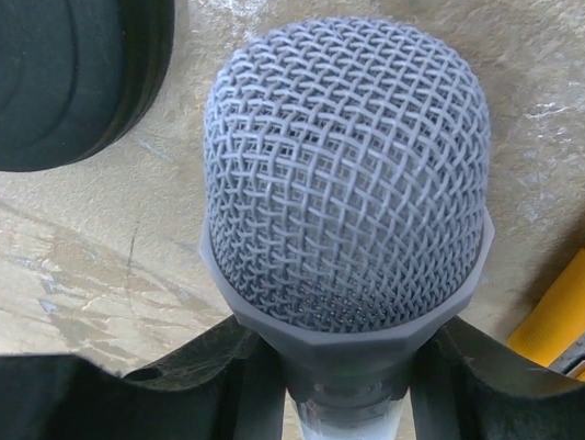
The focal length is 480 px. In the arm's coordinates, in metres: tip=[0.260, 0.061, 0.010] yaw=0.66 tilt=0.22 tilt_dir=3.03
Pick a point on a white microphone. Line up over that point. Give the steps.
White microphone: pixel (348, 227)
Spot straight below the gripper: (350, 290)
Error right in the picture ~ 0.009 m
Error up in the picture ~ 0.065 m
Picture right, in the arm's axes = (cos(yaw), sin(yaw)) = (cos(0.66), sin(0.66)) = (0.790, 0.613)
Picture up, in the arm's axes = (-sin(yaw), cos(yaw)) = (-0.613, 0.790)
Move = error right * picture right + error up * picture up = 0.009 * (0.790, 0.613) + 0.065 * (-0.613, 0.790) = (-0.033, 0.057) m
Goal = tip + move = (0.260, 0.061) + (-0.033, 0.057) = (0.227, 0.118) m
Distance to move = sqrt((-0.033)**2 + 0.057**2) = 0.066 m
Lined up already (within 0.02 m)? 0.066 >= 0.02, so no
